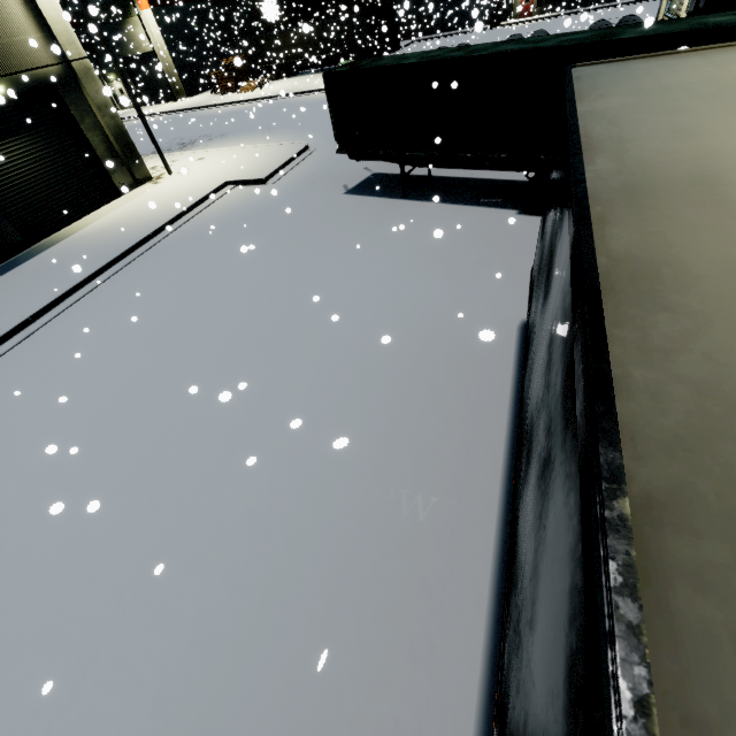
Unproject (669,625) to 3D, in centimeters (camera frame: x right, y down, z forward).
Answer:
(63, 54, 77)

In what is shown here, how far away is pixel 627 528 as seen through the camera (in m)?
0.89

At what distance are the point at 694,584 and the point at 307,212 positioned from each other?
14.1m

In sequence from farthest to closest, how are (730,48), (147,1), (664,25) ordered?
(147,1), (664,25), (730,48)

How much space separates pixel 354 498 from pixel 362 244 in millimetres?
7791

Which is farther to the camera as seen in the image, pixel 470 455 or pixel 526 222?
pixel 526 222

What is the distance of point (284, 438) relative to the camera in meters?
6.29

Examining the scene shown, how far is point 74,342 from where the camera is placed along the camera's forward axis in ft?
31.5

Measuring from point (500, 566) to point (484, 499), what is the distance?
2.75 ft

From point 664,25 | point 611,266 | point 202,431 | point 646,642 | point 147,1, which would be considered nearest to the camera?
point 646,642

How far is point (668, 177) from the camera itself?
2.15 m

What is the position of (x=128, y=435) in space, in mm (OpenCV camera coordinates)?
(-4525, 1270, 6945)

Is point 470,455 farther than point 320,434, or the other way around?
point 320,434

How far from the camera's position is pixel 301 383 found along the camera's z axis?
7164 mm

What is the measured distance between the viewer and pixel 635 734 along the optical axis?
66cm

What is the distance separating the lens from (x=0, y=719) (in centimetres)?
417

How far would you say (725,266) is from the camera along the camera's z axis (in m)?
1.53

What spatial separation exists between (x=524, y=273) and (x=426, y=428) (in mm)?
4891

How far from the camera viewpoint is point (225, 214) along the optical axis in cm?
1443

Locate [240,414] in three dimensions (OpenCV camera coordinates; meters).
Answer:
(-2.37, 0.87, 6.86)

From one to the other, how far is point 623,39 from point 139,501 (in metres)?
12.6

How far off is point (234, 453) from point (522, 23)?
58657 millimetres

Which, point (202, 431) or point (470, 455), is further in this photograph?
point (202, 431)
